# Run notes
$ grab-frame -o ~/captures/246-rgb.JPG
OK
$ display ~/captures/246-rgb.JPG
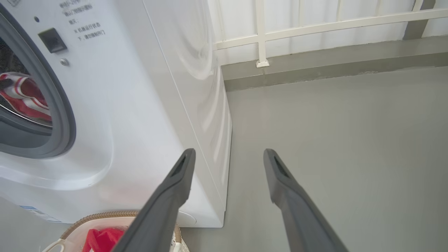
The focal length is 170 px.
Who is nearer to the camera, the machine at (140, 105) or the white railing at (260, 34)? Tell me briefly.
The machine is nearer.
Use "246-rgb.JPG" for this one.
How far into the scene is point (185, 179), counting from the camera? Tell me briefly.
Its depth is about 2.9 inches.
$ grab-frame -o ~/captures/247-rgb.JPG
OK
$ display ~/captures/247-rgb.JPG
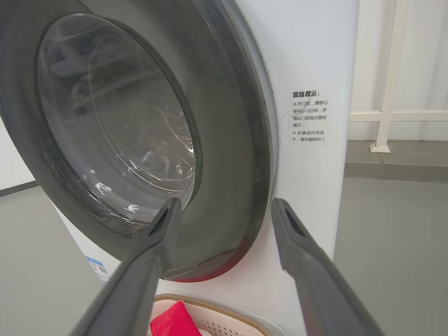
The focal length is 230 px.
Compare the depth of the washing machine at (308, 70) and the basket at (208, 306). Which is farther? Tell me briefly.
the basket
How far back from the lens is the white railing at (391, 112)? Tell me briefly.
35.0 inches.
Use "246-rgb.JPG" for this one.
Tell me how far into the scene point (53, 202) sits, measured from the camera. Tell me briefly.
Around 15.8 inches.
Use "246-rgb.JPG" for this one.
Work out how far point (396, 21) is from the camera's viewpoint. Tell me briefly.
30.9 inches or so.
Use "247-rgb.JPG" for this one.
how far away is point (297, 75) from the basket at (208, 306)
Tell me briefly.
roughly 16.4 inches
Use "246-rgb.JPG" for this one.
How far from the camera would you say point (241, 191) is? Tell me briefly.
Around 19.7 inches.
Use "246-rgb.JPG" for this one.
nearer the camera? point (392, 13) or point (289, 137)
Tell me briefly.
Point (289, 137) is closer to the camera.
